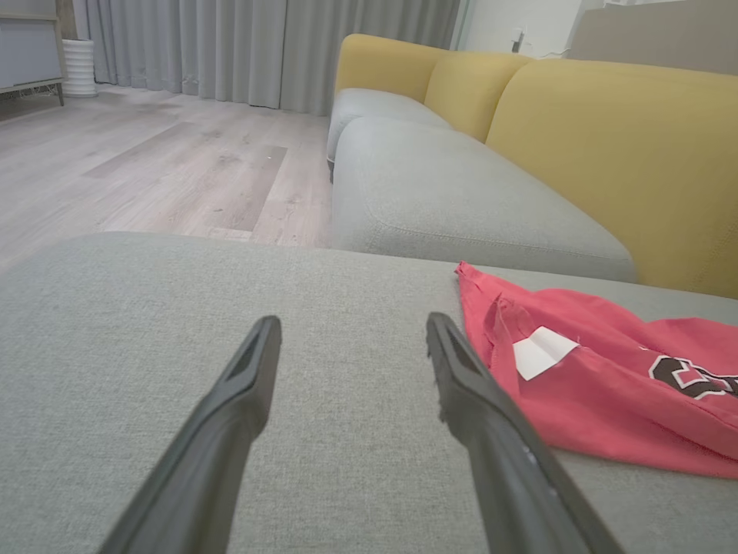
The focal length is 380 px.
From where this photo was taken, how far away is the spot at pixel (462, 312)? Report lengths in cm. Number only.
36.0
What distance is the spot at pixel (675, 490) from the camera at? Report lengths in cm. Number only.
23.0
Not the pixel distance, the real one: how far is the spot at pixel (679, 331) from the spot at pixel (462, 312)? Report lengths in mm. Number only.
200
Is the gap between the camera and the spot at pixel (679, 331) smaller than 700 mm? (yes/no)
Yes
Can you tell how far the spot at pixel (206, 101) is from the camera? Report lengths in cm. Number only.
330.7
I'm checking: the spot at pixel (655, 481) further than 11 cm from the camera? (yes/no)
Yes
